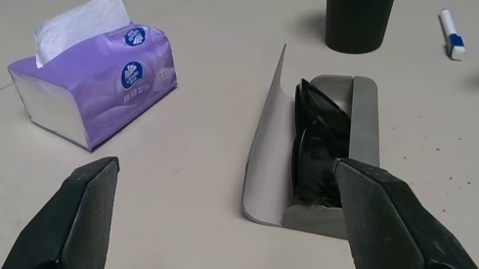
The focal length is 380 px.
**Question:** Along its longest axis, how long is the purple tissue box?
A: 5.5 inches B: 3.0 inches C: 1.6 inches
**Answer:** A

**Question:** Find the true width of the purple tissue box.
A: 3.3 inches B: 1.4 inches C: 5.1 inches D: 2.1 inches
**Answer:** A

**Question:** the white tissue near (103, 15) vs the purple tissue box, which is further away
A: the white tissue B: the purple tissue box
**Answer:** A

